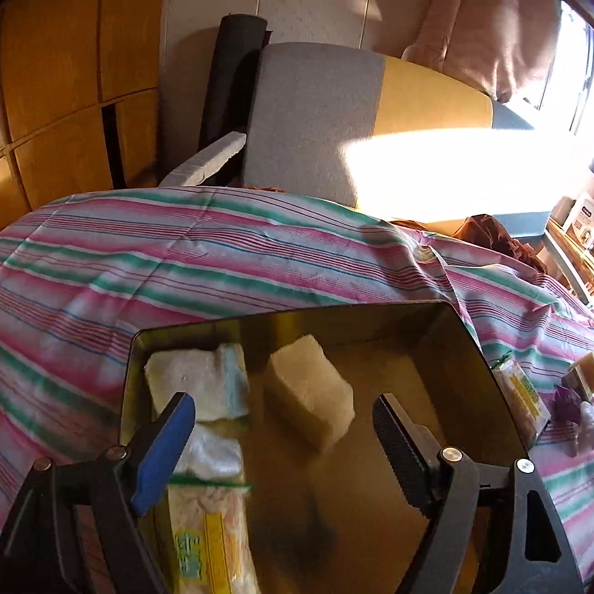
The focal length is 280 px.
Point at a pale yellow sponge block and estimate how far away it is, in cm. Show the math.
Location: (308, 393)
Opposite edges: (276, 350), (341, 436)
Apparent size = sqrt((341 - 276)**2 + (436 - 350)**2) = 108 px
Actual size ~ 6.9 cm
Depth = focal length * actual size / apparent size = 280 * 6.9 / 108 = 17.9 cm
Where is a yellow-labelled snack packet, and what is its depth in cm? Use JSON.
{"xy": [207, 539], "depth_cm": 12.4}
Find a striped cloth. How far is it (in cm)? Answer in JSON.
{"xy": [102, 274], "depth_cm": 28.9}
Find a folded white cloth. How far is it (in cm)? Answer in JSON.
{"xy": [193, 379], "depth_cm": 17.8}
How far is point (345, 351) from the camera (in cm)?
25.0
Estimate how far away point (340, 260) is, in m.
0.34
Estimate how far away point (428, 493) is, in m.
0.06
